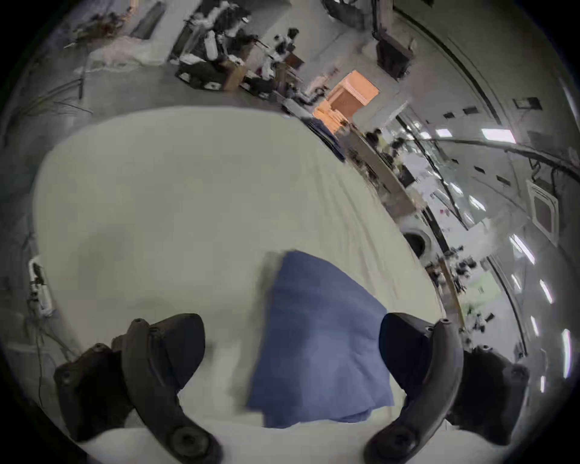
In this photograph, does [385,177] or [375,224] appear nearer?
[375,224]

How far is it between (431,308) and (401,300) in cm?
56.1

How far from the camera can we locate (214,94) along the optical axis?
162.8 cm

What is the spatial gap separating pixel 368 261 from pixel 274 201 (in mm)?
254

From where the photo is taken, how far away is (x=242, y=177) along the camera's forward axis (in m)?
0.235

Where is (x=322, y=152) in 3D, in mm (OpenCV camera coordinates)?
(122, -305, 599)

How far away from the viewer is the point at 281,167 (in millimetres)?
322

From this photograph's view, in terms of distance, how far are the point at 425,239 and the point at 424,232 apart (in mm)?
78

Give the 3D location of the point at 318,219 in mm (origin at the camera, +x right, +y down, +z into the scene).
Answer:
(51, -23, 306)

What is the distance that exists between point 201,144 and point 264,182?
0.382 feet

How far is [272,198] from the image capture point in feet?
0.835

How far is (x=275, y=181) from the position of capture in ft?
0.918

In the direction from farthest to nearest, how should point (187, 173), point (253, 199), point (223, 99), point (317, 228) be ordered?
point (223, 99)
point (317, 228)
point (253, 199)
point (187, 173)

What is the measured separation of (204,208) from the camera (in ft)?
0.566

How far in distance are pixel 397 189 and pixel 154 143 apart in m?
1.605

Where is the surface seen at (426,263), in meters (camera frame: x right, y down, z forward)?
(1.378, 0.310, 1.366)

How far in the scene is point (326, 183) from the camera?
432mm

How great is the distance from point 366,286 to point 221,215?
0.284 meters

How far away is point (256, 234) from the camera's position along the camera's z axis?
20.0 cm

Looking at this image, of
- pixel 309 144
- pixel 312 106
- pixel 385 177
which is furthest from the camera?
pixel 312 106

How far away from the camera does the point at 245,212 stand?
0.675ft

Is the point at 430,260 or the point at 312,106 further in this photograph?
the point at 312,106

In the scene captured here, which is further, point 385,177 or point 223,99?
point 223,99
